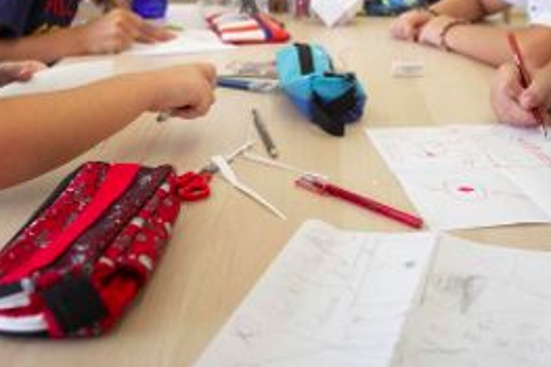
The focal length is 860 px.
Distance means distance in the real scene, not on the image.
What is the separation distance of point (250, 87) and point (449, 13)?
2.43 ft

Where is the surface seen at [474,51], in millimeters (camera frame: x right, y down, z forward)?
(361, -240, 1531)

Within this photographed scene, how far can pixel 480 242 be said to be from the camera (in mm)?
781

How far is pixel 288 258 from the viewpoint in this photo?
744 millimetres

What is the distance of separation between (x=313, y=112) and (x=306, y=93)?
0.09ft

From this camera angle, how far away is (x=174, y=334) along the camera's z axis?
63 centimetres

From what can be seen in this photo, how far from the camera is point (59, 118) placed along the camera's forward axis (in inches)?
34.4

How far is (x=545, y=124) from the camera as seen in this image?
1.13m

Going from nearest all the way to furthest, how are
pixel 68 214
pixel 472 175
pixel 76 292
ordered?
pixel 76 292
pixel 68 214
pixel 472 175

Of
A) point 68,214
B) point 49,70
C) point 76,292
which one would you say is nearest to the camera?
point 76,292

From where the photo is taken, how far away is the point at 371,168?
969mm

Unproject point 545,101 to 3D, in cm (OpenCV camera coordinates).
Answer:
(37, -11, 115)

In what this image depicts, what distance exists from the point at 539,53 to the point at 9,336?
1.05 meters

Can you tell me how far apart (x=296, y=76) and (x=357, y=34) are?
65cm

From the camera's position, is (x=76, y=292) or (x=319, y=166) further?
(x=319, y=166)

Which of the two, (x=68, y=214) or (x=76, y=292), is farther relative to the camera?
(x=68, y=214)

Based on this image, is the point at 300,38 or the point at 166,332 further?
the point at 300,38

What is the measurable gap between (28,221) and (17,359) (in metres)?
0.24

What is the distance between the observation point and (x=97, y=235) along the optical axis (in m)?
0.70

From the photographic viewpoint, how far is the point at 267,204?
0.87 meters

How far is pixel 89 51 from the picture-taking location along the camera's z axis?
164cm

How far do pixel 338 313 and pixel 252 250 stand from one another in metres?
0.13

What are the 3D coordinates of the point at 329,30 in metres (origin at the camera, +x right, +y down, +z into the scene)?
(0.12, -0.34, 1.88)
